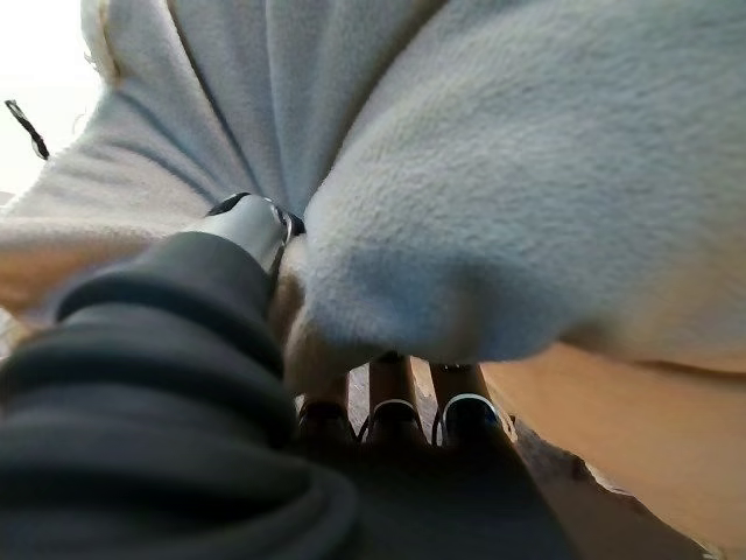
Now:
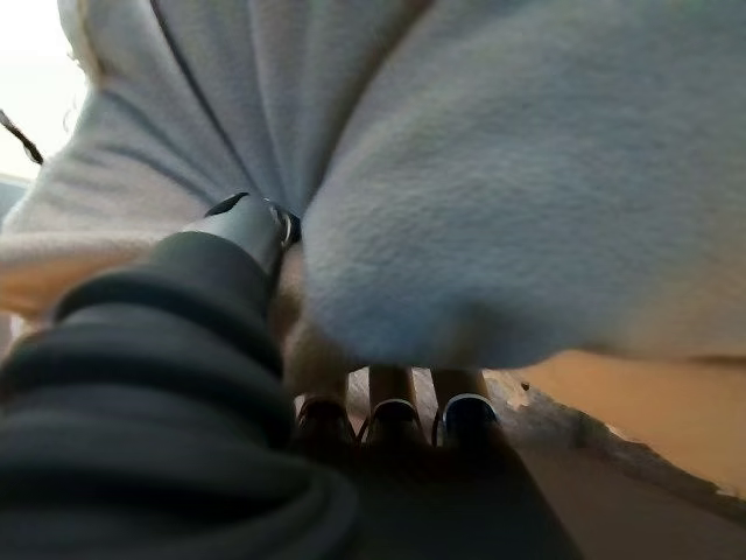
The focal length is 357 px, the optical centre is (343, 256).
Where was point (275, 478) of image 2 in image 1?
on the gripper
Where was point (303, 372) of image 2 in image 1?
on the gripper
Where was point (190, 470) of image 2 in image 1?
on the gripper
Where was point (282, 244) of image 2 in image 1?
on the gripper
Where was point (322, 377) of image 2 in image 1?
on the gripper
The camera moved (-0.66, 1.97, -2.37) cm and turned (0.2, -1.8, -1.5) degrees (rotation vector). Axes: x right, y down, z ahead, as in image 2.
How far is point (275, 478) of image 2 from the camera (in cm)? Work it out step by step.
Match in image 1: it moves with the camera, so can't triangulate
Depth ≈ 4.9 cm
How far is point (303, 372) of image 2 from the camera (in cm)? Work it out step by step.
Match in image 1: it moves with the camera, so can't triangulate
Depth ≈ 7.6 cm
